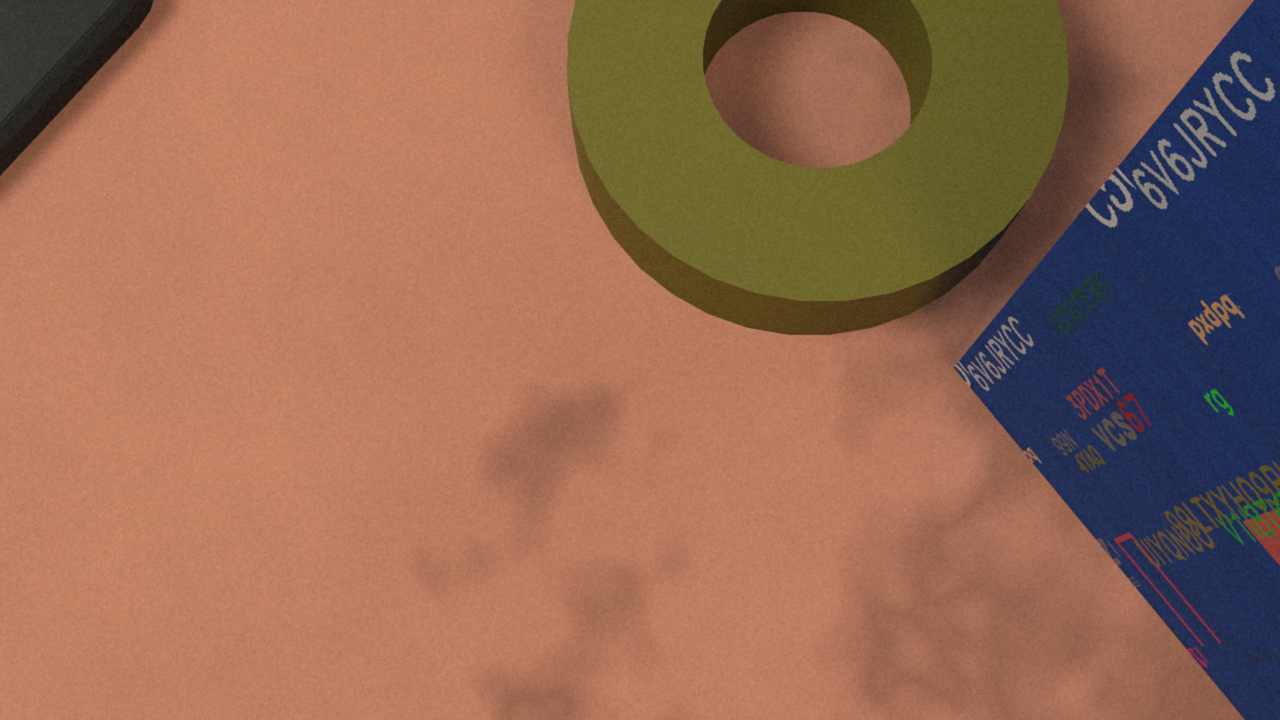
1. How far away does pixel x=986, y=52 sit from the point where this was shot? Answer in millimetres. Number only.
233
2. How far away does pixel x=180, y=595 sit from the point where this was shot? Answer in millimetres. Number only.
235
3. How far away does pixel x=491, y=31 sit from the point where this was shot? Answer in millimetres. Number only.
254
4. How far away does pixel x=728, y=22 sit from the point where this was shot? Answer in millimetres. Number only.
247
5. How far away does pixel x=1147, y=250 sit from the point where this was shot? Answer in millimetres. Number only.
164
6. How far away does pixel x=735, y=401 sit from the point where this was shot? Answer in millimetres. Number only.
241
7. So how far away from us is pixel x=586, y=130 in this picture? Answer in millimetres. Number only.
231
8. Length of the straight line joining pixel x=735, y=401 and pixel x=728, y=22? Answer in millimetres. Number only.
56
